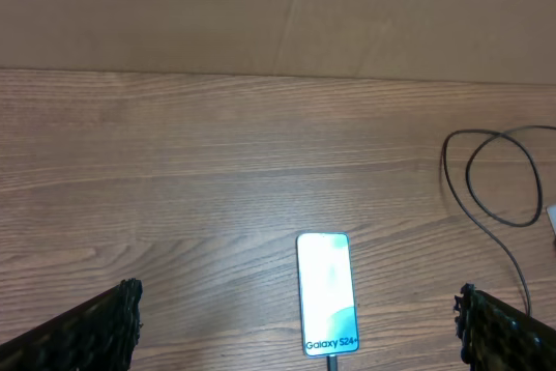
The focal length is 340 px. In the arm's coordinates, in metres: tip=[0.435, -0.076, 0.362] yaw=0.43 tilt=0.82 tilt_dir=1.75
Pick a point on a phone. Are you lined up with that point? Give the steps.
Phone: at (329, 329)
Going straight down, the gripper lands at: (227, 301)
Gap right in the image ≈ 0.135 m
Gap up in the image ≈ -0.033 m
Image right, in the arm's axes = (cos(yaw), sin(yaw)) = (cos(0.43), sin(0.43)) = (0.909, 0.417)
Image up, in the arm's axes = (-sin(yaw), cos(yaw)) = (-0.417, 0.909)
Move = gap right × image right + gap up × image up = 0.135 × (0.909, 0.417) + (-0.033) × (-0.417, 0.909) = (0.136, 0.026) m
Target = tip + move = (0.435, -0.076) + (0.136, 0.026) = (0.571, -0.050) m
Distance to move = √(0.136² + 0.026²) = 0.138 m
Lined up (within 0.02 m)? 0.138 ≥ 0.02, so no
